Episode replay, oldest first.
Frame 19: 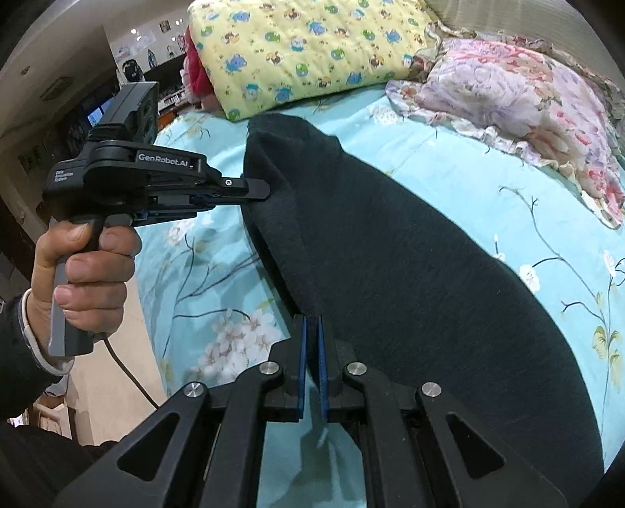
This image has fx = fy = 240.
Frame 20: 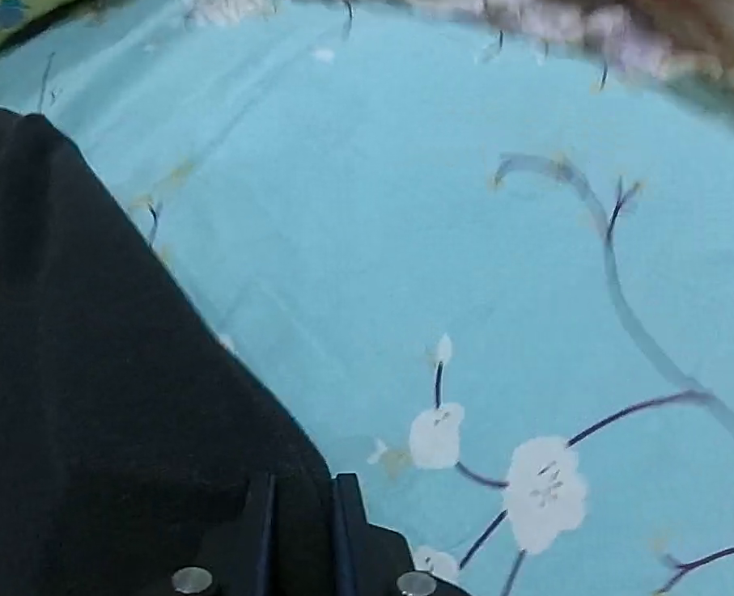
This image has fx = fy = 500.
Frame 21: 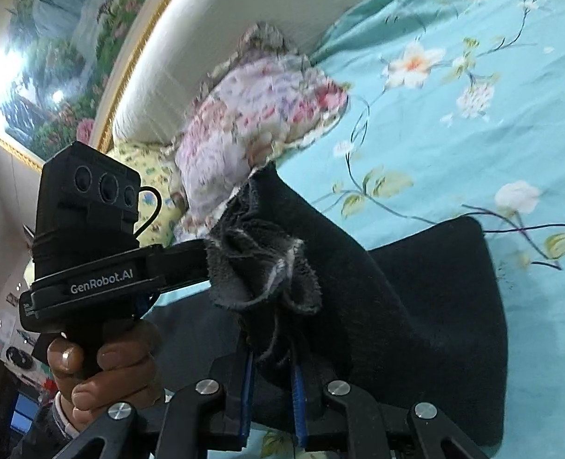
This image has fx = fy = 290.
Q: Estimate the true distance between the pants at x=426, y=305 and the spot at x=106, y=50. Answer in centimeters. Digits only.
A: 112.2
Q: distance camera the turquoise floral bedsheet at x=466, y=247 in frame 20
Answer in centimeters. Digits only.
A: 16.6
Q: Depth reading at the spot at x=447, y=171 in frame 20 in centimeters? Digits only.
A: 18.4
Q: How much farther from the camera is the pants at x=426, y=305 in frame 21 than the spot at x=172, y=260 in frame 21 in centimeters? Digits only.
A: 3.2
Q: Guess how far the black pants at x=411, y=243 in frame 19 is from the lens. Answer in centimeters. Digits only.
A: 16.3
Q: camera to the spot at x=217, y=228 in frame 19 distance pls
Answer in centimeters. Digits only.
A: 26.3
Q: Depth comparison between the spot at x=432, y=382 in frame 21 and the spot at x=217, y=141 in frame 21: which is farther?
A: spot at x=217, y=141 in frame 21
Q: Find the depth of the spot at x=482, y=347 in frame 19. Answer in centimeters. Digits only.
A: 10.8
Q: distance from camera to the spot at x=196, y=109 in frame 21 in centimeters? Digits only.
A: 59.9
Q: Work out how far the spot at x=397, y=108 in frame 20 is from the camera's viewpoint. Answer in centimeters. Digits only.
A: 20.7
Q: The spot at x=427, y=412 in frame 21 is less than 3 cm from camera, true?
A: No.
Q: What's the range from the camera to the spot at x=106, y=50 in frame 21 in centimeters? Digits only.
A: 71.3
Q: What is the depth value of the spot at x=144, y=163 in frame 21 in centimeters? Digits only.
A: 71.2
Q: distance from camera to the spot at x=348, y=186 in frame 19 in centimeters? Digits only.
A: 19.9
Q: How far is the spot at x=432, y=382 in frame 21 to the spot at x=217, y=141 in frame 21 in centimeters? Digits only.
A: 54.2
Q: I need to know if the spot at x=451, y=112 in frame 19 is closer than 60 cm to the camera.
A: Yes.
